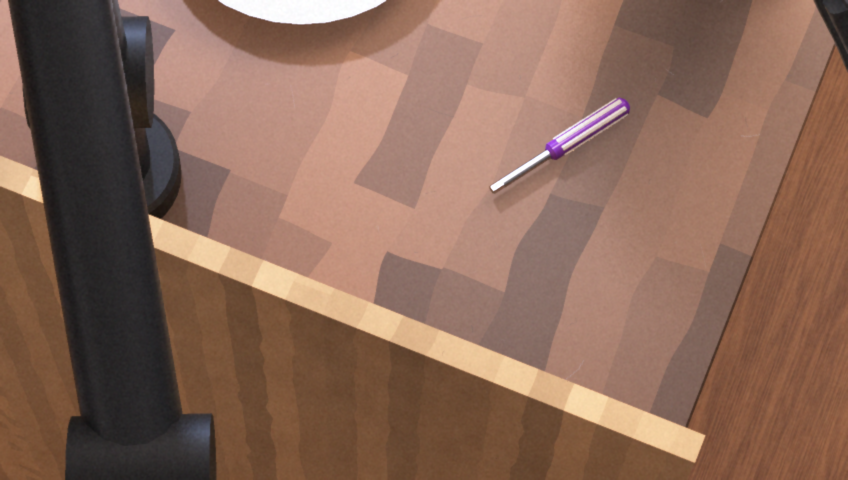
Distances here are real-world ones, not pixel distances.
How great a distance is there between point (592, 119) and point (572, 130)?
1.9 cm

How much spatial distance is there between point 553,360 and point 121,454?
505 millimetres

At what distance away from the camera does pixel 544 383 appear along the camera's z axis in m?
1.621

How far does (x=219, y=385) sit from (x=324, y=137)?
0.711 feet

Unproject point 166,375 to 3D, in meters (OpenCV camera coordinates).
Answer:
(-0.156, 0.082, 1.490)

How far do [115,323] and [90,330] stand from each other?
0.016 metres

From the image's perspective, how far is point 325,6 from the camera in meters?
1.977

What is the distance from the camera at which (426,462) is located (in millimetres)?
1859

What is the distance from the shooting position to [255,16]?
196.6 centimetres

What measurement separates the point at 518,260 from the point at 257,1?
29.8 centimetres

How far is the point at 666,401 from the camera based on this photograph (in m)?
1.883

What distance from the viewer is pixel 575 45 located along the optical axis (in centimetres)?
198.9

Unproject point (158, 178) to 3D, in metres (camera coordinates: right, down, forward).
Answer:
(-0.205, -0.047, 1.902)

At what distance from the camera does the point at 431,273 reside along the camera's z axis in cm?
191.6

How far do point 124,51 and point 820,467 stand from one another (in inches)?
49.25

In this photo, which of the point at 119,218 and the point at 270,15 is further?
the point at 270,15

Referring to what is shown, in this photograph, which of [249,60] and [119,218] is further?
[249,60]

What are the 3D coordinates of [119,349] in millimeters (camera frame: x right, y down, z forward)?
(-182, 65, 1473)

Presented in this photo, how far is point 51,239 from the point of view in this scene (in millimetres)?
1488

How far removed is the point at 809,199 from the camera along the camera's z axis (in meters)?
2.822
